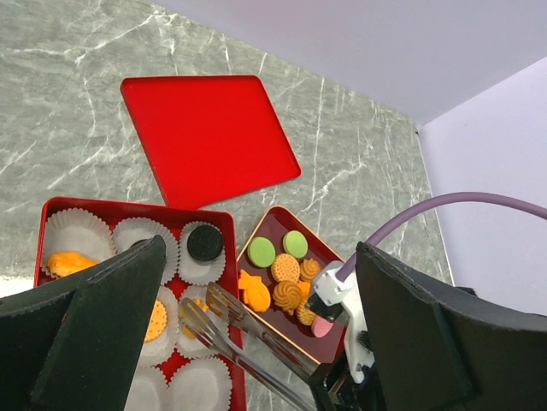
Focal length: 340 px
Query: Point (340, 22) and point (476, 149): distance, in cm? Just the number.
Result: 47.8
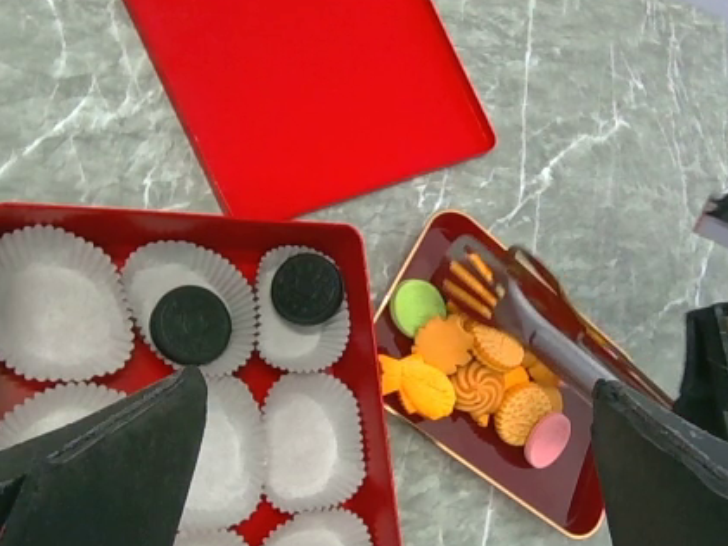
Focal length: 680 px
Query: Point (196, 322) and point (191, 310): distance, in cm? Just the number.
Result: 0.8
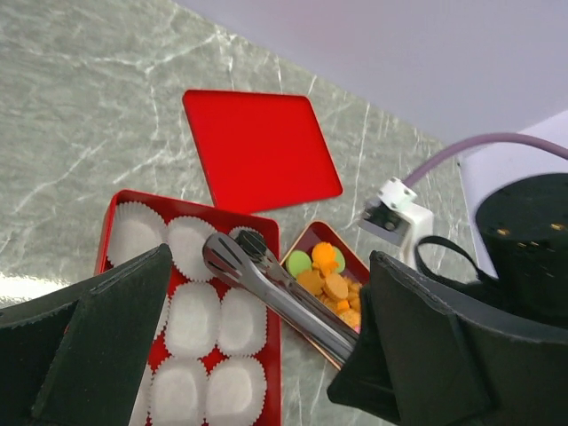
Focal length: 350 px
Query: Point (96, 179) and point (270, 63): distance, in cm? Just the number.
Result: 38.5
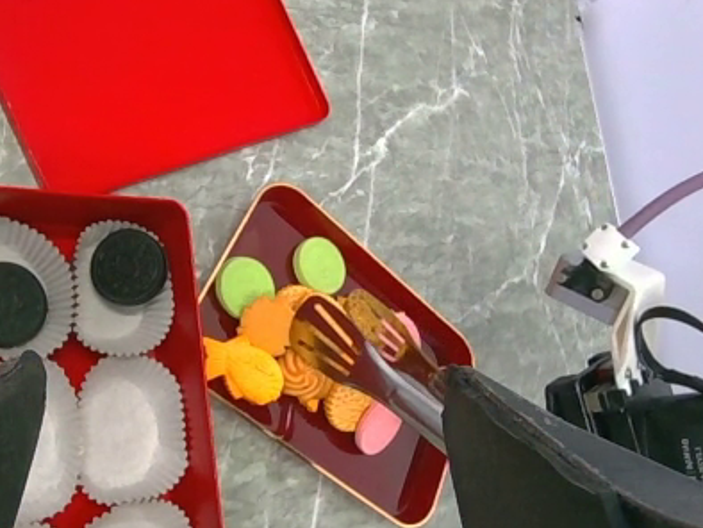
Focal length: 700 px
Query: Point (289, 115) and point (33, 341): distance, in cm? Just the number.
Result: 27.3
